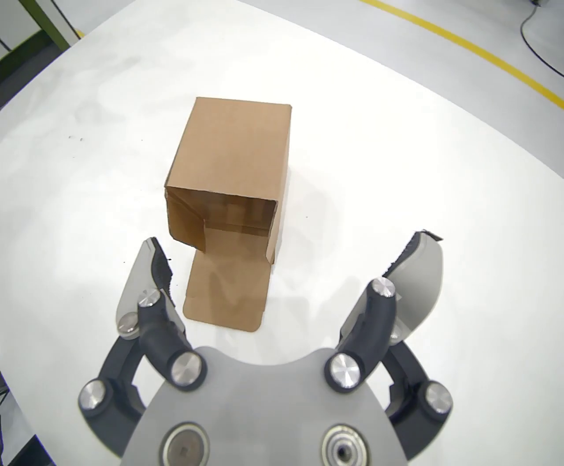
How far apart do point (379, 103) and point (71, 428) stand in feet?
1.628

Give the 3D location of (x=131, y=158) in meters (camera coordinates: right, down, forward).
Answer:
(-0.178, -0.083, 0.268)

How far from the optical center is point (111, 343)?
0.207 metres

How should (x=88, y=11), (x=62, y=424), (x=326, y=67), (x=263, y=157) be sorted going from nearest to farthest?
(x=263, y=157) < (x=62, y=424) < (x=326, y=67) < (x=88, y=11)

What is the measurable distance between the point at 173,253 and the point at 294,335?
14.9 cm

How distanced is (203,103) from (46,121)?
33.1cm

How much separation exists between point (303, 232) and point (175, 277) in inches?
5.54

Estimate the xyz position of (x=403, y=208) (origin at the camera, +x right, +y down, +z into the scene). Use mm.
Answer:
(140, -16, 217)

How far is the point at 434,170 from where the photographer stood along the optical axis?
0.740 ft

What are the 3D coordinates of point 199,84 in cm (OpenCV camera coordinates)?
(-9.9, -19.5, 29.2)

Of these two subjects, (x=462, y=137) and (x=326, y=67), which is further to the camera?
(x=326, y=67)

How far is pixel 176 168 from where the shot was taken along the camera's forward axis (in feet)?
0.471

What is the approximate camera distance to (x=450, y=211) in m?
0.211

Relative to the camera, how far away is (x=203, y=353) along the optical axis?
0.063 m

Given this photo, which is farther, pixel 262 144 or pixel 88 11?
pixel 88 11

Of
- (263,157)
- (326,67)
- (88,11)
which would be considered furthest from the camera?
(88,11)

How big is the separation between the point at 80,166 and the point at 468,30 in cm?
211.8

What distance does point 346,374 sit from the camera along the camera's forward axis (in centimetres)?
5.5

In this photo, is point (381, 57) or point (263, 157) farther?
point (381, 57)

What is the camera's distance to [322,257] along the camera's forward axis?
8.32 inches

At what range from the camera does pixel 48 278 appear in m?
0.233

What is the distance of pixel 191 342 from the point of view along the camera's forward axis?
201 millimetres

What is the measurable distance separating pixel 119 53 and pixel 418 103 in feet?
1.524
